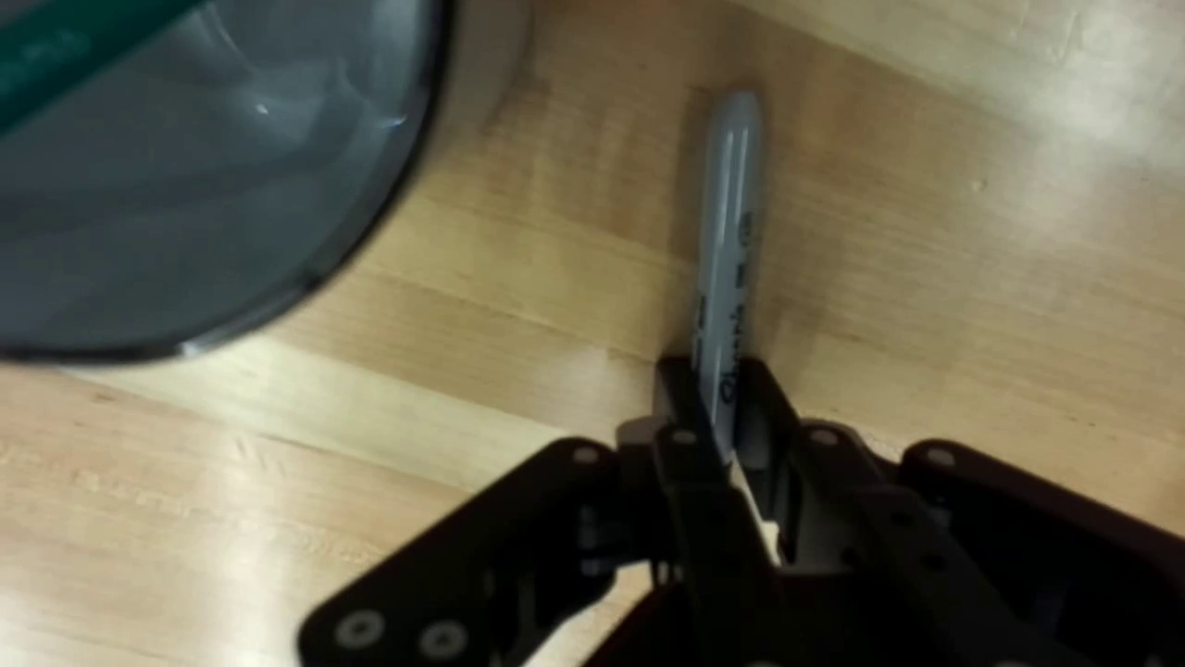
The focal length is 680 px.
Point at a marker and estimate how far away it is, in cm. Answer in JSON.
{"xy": [734, 128], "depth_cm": 13.8}
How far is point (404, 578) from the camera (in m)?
0.089
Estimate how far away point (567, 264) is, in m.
0.157
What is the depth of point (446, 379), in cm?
16.8
